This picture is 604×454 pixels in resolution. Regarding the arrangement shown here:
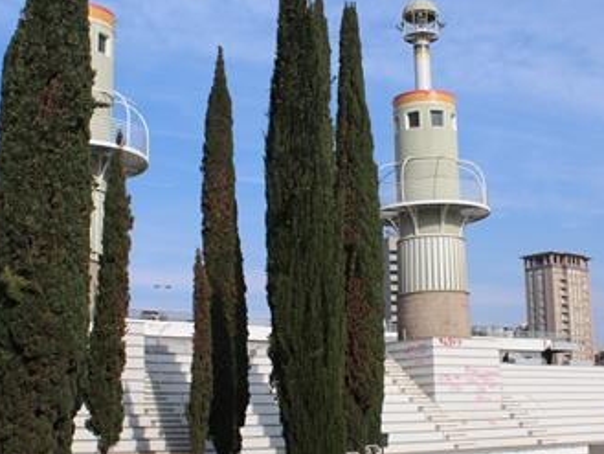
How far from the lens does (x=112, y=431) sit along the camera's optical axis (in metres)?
20.9

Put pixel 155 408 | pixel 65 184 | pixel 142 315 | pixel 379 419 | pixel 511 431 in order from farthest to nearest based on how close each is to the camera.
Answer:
pixel 142 315, pixel 511 431, pixel 155 408, pixel 379 419, pixel 65 184

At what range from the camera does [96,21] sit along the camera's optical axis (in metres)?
30.2

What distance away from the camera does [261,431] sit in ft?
87.1

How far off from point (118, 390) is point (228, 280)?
13.8 feet

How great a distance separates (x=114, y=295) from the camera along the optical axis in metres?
21.6

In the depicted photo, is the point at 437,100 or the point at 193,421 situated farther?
the point at 437,100

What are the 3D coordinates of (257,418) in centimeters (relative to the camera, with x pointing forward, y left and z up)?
(2716, 129, -564)

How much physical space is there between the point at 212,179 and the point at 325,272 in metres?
10.5

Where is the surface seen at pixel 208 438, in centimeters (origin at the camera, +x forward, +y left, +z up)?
(2413, 244, -553)

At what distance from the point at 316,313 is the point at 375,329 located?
7.30 meters

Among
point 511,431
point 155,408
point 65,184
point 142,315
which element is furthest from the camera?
point 142,315

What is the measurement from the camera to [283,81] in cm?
1571

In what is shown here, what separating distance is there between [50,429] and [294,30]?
25.0 feet

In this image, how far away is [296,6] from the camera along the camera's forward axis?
15.9 m

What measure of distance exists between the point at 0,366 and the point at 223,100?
12451mm

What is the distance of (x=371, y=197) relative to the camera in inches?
869

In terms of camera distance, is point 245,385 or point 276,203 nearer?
point 276,203

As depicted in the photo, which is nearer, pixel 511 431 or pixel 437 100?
pixel 511 431

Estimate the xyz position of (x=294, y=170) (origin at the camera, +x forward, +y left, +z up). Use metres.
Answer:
(15.01, 0.11, 0.92)

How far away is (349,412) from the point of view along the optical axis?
19908 millimetres

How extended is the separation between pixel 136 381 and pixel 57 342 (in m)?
13.2

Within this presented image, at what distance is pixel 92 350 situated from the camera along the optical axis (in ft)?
69.9
